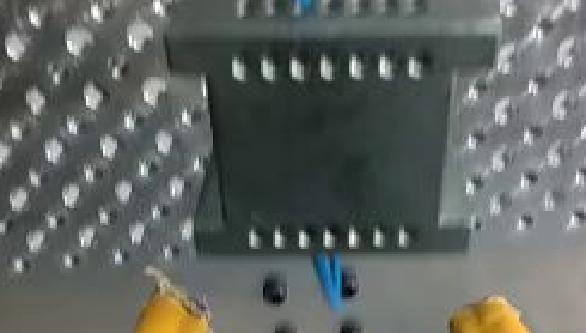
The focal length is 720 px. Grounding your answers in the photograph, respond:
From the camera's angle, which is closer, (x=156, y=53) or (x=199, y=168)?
(x=156, y=53)

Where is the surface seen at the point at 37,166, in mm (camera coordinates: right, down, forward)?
(-93, 0, 268)

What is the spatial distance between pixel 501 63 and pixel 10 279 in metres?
0.209

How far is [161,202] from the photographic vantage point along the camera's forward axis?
0.276m

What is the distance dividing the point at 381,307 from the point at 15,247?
0.494ft

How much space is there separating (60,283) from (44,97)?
8.5 centimetres

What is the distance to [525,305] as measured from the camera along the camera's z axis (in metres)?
0.302

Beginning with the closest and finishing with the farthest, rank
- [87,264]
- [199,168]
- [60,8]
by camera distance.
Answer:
[60,8]
[199,168]
[87,264]

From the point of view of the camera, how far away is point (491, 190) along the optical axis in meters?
0.270

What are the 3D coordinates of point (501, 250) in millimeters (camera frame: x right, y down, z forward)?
(84, 34, 286)

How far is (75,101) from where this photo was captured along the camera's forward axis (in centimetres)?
25.4

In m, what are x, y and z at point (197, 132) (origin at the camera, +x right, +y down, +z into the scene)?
(-0.034, -0.012, 0.259)

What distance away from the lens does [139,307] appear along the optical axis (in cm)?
30.5

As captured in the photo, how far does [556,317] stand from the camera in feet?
1.001

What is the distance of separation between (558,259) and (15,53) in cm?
21.7

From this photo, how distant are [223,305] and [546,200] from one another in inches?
5.45

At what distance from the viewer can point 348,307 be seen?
304 mm

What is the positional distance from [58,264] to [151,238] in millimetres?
41

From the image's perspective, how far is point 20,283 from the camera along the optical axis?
299mm

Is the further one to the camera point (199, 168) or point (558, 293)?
point (558, 293)

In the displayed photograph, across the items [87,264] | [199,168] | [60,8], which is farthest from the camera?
[87,264]

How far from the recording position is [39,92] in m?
0.253

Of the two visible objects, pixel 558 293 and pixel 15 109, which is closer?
pixel 15 109
